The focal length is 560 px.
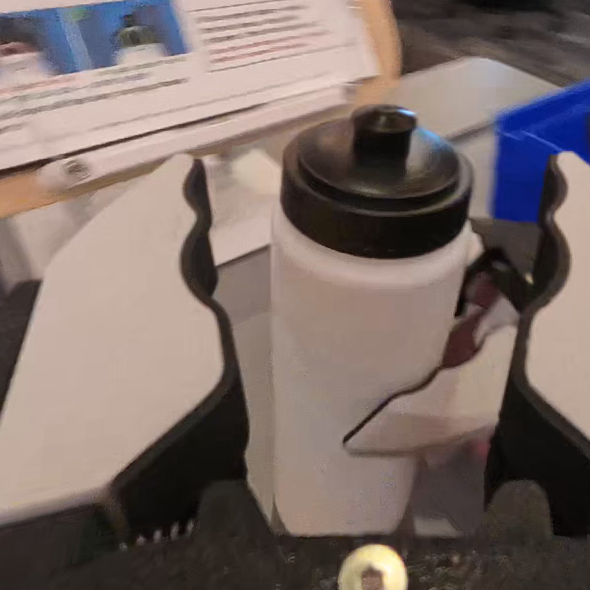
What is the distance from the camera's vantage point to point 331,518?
282 mm

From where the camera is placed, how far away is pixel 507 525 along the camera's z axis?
2.32 inches

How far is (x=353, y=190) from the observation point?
0.529 ft

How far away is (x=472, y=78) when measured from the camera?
2.346ft

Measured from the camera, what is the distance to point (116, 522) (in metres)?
0.071

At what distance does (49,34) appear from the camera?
31.0 centimetres
